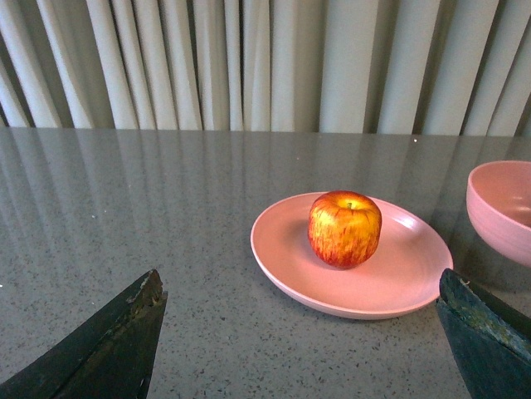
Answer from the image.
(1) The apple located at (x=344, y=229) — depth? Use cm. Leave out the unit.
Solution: 29.2
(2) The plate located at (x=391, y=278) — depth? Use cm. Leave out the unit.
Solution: 31.7
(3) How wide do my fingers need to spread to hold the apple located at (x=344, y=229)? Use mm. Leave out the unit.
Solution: 65
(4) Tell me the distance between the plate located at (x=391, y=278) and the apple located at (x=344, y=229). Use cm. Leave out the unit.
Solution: 7.5
